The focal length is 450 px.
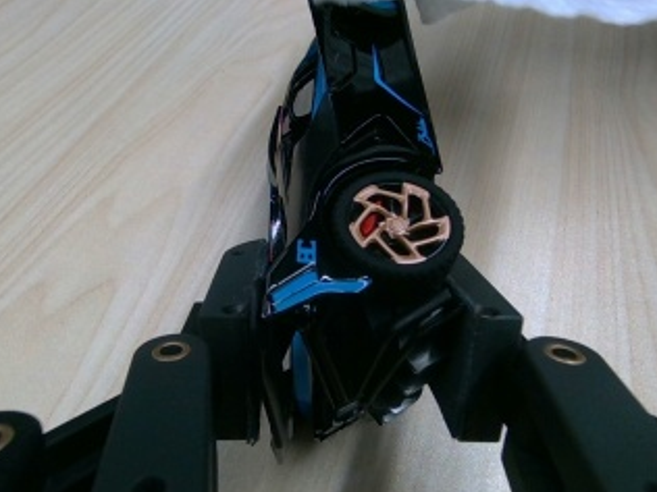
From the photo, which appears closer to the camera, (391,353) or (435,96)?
(391,353)

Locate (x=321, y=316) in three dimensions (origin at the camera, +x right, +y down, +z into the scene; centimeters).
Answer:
(-0.1, 1.1, 7.3)

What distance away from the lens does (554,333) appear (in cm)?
13.4

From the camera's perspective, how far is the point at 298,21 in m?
0.228

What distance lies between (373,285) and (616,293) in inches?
4.23

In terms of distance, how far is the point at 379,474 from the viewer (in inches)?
4.37

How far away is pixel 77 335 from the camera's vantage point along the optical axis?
0.130 m

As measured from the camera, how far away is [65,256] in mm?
146

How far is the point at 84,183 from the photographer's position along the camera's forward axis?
16.5 centimetres

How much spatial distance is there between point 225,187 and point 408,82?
0.310 feet

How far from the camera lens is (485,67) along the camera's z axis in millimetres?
206

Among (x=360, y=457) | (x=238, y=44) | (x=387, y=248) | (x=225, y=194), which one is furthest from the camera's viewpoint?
(x=238, y=44)

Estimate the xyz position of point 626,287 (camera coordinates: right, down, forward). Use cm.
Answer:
(9.0, 1.3, 14.2)

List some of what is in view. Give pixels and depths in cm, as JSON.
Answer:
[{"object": "toy car", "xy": [358, 206], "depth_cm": 6.8}]

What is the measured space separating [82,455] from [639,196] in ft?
0.596

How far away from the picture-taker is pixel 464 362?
0.073m

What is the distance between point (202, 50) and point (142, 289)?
0.131 meters

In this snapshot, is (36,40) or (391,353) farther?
(36,40)
